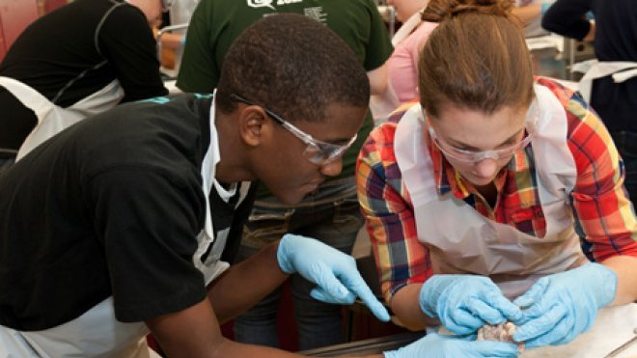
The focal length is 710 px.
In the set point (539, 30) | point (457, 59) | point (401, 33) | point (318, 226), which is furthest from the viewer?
point (539, 30)

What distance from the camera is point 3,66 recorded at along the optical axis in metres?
2.18

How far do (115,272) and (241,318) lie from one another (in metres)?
1.13

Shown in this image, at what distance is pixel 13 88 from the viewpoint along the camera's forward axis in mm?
2066

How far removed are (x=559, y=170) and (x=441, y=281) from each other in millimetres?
325

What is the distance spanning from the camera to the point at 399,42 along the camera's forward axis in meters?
2.51

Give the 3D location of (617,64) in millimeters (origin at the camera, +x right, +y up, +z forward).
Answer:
(901, 347, 2148)

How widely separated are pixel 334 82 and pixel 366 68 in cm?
101

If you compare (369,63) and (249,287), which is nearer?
(249,287)

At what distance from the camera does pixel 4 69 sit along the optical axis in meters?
2.16

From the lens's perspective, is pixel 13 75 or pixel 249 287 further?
pixel 13 75

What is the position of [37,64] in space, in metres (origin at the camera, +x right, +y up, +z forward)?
(-0.83, 0.34, 2.11)

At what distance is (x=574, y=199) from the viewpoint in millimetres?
1467

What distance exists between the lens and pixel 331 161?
121cm

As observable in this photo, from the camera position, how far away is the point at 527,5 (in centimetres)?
341

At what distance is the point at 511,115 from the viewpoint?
128 centimetres

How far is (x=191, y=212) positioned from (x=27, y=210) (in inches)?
11.0

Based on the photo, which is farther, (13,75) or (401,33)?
(401,33)

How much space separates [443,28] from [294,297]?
1072 mm

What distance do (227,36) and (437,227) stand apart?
0.79 meters

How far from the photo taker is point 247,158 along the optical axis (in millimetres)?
1226

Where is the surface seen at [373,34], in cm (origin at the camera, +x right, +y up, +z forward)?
(16, 42, 205)

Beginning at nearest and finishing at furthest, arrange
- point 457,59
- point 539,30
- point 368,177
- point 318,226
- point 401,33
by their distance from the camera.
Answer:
point 457,59, point 368,177, point 318,226, point 401,33, point 539,30
